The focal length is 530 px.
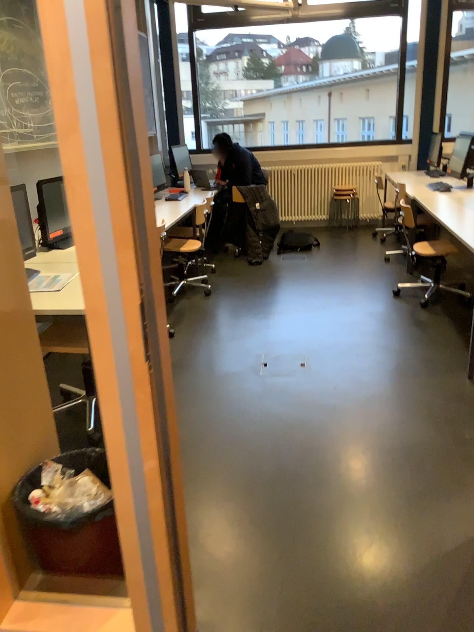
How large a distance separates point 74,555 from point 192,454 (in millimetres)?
846

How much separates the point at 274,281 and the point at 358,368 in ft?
6.09

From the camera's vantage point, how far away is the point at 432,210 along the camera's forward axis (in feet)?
13.4

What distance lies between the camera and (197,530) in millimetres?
1971

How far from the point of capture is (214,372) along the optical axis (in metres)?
3.24

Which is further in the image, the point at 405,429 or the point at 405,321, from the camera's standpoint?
the point at 405,321

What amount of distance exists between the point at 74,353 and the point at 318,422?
123 cm

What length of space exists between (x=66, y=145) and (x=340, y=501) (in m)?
1.67

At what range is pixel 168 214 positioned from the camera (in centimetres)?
439

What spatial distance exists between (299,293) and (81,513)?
10.3ft

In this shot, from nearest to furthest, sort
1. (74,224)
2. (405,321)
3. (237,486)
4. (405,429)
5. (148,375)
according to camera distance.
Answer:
(74,224), (148,375), (237,486), (405,429), (405,321)

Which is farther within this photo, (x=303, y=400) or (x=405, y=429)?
(x=303, y=400)

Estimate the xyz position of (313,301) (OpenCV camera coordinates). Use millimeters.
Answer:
(640, -65, 4332)

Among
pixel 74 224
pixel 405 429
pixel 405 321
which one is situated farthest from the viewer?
pixel 405 321

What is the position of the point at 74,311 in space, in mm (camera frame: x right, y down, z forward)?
(-753, 9, 2443)

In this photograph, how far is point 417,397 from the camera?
9.22ft

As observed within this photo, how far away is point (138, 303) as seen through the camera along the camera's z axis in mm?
1151

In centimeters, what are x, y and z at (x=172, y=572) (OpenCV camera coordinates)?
(-17, 73, 145)

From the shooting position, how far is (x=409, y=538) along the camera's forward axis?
189 cm

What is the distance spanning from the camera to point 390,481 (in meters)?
2.18

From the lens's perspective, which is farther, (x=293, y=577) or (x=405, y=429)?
(x=405, y=429)

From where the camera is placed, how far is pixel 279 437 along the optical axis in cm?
253

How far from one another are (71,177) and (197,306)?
3.30 meters
